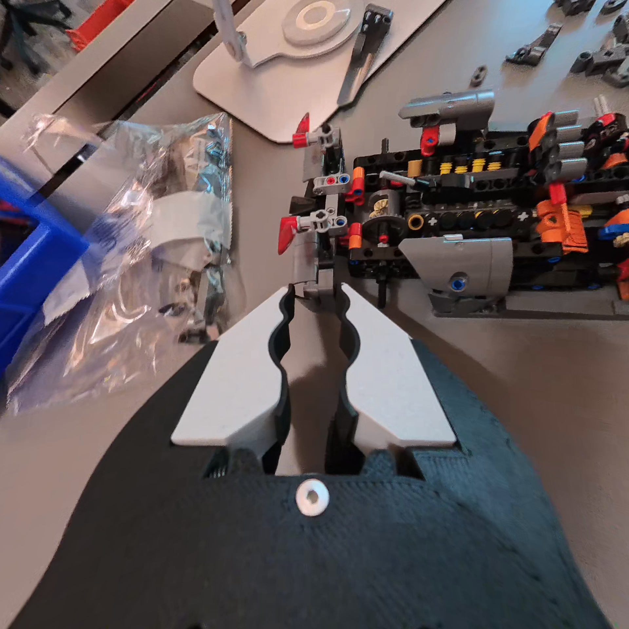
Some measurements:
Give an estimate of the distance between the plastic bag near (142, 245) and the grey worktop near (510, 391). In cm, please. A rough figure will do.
Approximately 24 cm.
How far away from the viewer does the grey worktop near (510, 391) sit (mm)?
The grey worktop near (510, 391) sits about 138 mm away.
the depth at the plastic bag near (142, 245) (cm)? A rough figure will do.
Looks like 19 cm.
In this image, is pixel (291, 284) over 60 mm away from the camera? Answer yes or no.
yes
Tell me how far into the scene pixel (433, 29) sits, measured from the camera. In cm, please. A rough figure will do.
Maybe 22 cm.
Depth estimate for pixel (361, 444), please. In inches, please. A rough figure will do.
Depth: 3 in.
